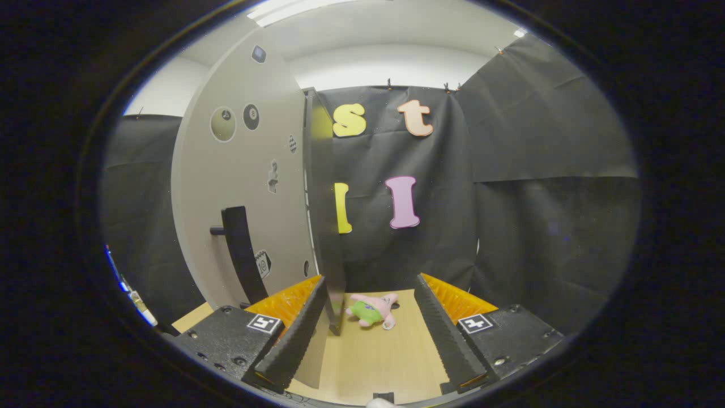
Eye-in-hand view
How far does the small pink plush toy @ (374, 309) lie from the point of view of this shot? Tell me briefly.
Answer: The small pink plush toy @ (374, 309) sits about 55.7 centimeters away.
What distance separates point (427, 146) from the camera? Tell me briefly.
Answer: It's roughly 84.7 centimeters from the lens.
Depth estimate for point (389, 213), please. Tell me briefly.
Answer: 89.3 centimeters.
How much distance separates the camera from point (392, 166)? Tell me briefly.
Answer: The camera is 88.3 centimeters from point (392, 166).
Taking depth into account, what's the distance between the small pink plush toy @ (374, 309) and point (334, 195)? Tell me briefly.
Answer: ~51.5 centimeters
How far off is point (362, 279) from point (408, 117)? Tell me briefly.
Answer: Looks like 102.7 centimeters.
If you measured straight from point (427, 146) to point (486, 153) with a ruler, what would you get? Tell me briefly.
Answer: About 30.4 centimeters, straight-line.
Which is closer to the camera if you compare point (362, 279) and point (486, 153)? Tell me briefly.
Answer: Point (486, 153), by the look of it.
